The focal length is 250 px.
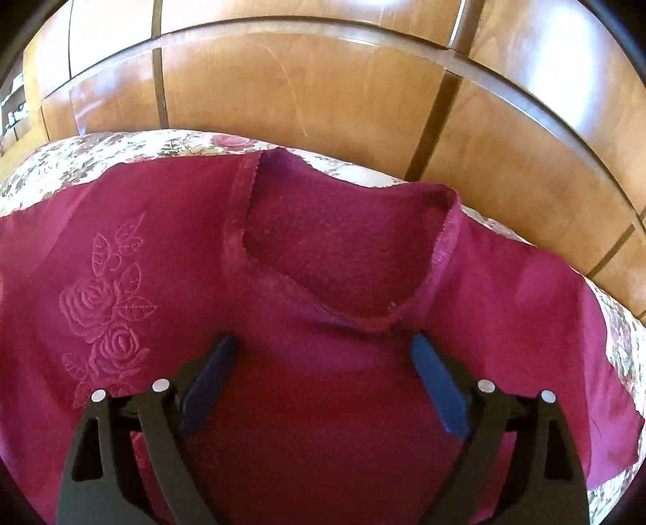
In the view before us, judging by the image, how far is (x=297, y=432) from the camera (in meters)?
0.086

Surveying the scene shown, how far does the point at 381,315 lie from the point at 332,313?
0.087ft

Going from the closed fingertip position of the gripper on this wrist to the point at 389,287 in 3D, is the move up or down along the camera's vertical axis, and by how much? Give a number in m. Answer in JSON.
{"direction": "up", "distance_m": 0.027}

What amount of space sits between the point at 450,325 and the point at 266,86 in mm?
330

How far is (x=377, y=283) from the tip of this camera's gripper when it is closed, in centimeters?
4.0

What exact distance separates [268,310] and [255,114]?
297mm

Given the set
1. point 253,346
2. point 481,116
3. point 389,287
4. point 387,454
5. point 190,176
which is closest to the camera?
point 387,454

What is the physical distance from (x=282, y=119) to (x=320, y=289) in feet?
0.881

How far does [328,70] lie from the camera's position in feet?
0.716

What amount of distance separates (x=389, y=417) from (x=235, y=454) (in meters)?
0.068

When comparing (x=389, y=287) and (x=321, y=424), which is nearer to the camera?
(x=321, y=424)

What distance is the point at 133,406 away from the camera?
5.3cm

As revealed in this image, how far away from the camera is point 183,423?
53mm

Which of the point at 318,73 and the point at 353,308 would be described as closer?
the point at 353,308

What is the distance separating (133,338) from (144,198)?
113 mm

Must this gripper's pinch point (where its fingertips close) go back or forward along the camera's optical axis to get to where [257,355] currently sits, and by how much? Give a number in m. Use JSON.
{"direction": "back", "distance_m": 0.023}

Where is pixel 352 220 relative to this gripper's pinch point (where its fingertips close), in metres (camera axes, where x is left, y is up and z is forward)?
(-0.016, 0.067, 0.018)

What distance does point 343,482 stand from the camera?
0.073m

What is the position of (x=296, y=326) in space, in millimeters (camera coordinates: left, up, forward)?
(13, -25, 111)

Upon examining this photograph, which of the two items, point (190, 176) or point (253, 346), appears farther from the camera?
point (190, 176)

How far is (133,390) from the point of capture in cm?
8.0

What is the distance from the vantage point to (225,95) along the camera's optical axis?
0.868ft

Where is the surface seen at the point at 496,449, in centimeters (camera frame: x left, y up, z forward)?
(-4.4, -4.6, 3.9)

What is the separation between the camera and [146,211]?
141 millimetres

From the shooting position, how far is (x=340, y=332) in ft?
0.365

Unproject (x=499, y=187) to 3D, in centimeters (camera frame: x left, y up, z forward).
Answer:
(-23.4, 11.1, 25.5)

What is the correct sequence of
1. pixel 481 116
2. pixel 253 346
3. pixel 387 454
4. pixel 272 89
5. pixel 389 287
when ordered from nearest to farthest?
pixel 387 454
pixel 253 346
pixel 389 287
pixel 481 116
pixel 272 89
